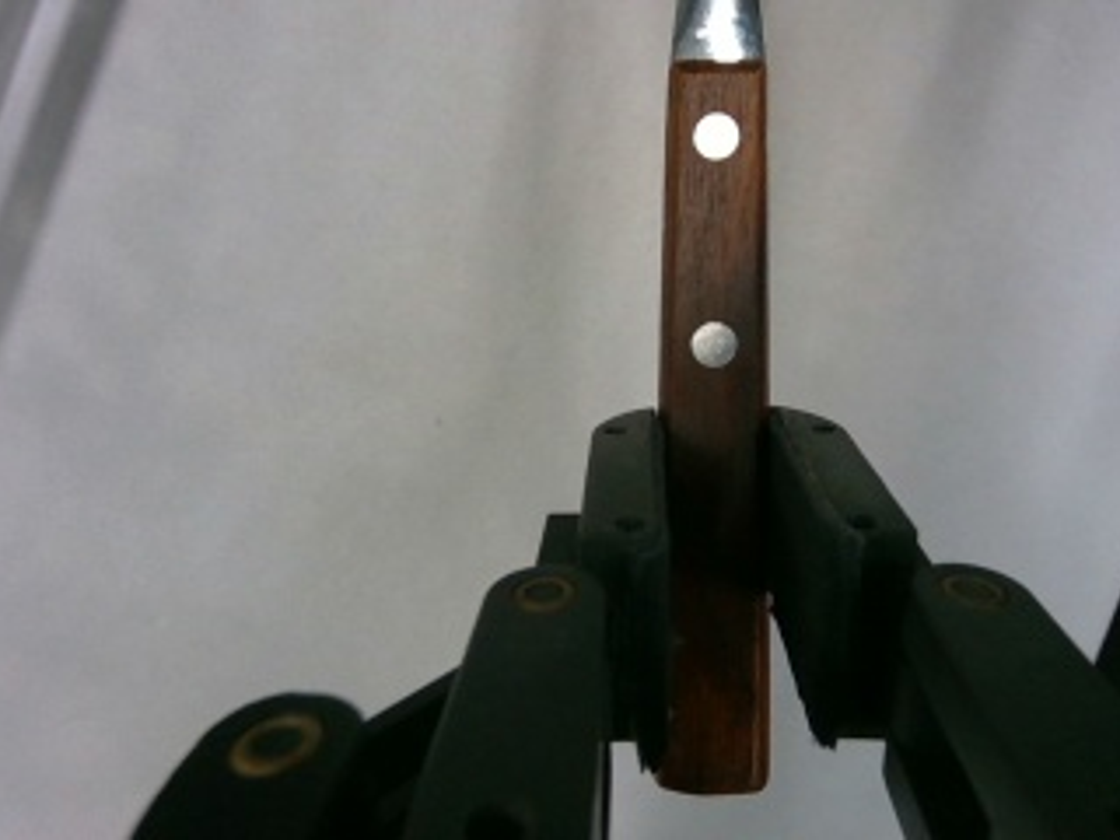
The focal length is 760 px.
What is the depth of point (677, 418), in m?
0.094
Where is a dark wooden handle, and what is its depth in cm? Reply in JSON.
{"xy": [715, 397], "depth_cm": 9.4}
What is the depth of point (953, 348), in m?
0.154
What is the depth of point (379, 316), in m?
0.142
